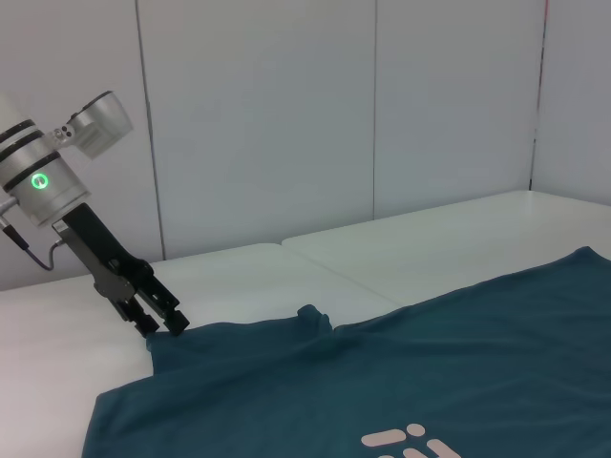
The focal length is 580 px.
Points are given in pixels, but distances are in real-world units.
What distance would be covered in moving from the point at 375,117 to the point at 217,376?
60.2 cm

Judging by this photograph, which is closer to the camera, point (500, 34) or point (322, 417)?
point (322, 417)

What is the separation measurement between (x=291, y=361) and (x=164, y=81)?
17.98 inches

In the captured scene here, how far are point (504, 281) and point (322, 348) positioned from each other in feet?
0.928

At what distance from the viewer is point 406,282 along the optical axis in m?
0.743

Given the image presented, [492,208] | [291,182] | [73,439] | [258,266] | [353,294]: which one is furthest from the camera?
[492,208]

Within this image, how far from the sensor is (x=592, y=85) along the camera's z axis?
1.050 m

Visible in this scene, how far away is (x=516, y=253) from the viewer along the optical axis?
2.753ft

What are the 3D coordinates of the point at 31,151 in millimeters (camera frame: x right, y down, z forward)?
(-231, -66, 481)

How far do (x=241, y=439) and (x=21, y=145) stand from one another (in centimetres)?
29.4

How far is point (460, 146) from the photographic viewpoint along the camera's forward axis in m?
1.097

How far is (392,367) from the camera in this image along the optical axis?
1.738 feet

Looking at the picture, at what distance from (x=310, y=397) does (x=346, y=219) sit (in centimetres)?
56.1

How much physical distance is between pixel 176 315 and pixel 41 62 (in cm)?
39.8

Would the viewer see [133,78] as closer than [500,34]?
Yes

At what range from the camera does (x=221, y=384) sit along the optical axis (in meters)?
0.508

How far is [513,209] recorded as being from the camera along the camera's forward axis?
42.34 inches

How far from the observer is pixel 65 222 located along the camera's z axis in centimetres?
49.7

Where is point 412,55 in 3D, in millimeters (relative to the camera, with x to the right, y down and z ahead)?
(172, -297, 985)

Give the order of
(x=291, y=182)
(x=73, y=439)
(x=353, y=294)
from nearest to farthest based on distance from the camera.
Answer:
(x=73, y=439)
(x=353, y=294)
(x=291, y=182)

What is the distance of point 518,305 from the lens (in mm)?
653

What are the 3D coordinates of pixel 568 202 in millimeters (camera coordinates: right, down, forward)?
(487, -54, 1105)

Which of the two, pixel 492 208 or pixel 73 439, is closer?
pixel 73 439
